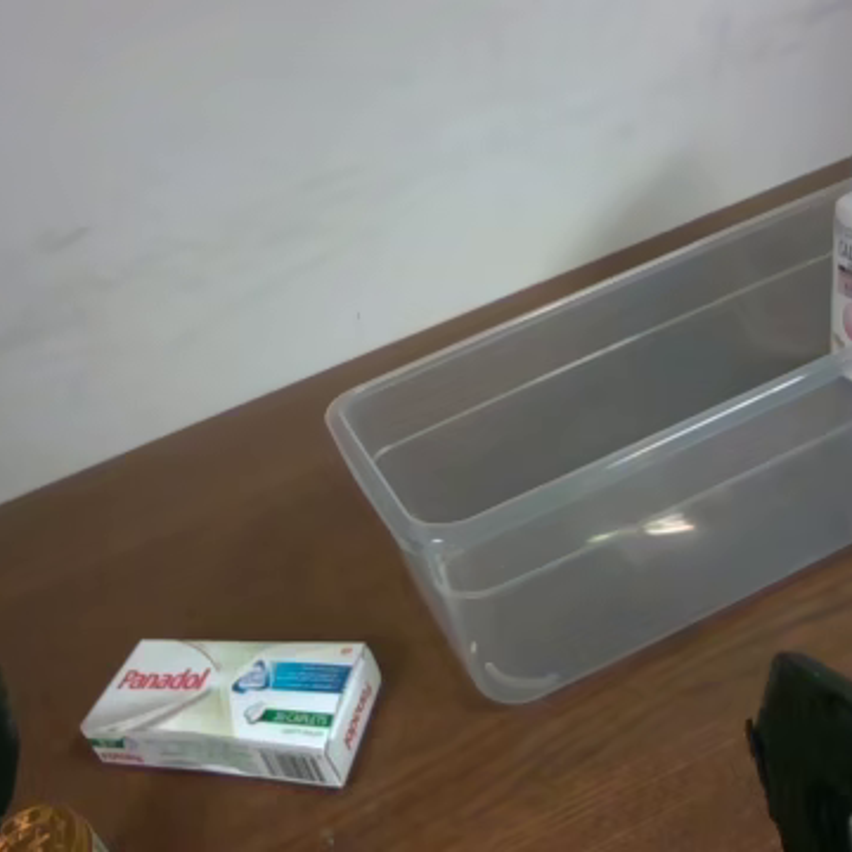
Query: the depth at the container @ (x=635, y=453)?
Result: 10.0 in
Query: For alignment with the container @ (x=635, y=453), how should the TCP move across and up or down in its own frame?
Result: 3.1 in right and 1.9 in down
